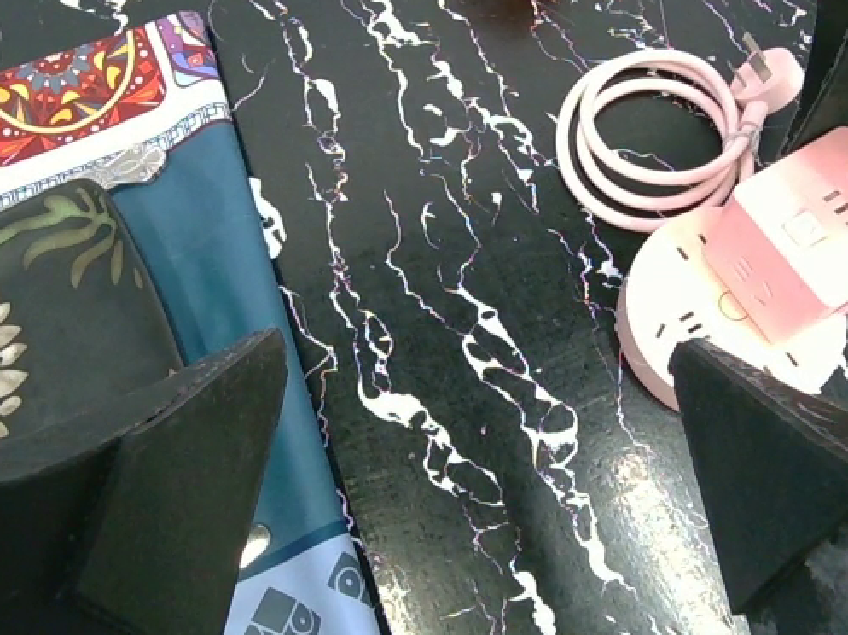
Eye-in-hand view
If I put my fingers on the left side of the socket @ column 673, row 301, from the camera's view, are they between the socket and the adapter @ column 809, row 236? no
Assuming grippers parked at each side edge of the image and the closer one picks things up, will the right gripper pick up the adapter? yes
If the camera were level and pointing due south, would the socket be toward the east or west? west
